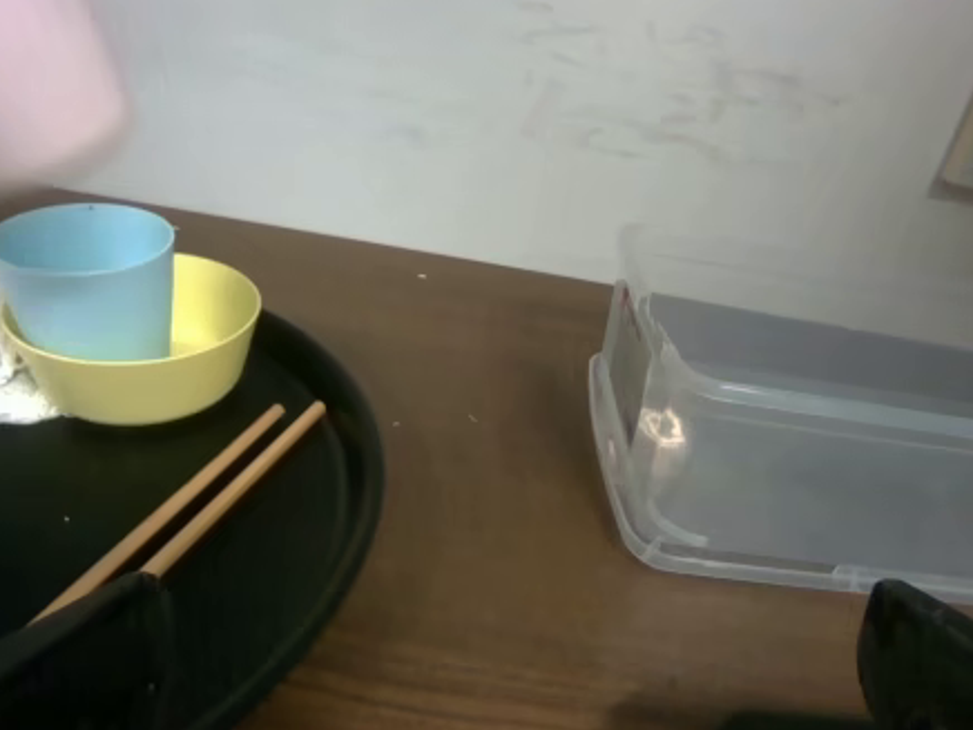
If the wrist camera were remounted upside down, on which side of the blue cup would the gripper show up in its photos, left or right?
left
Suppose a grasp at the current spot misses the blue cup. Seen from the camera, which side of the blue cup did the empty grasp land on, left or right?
right
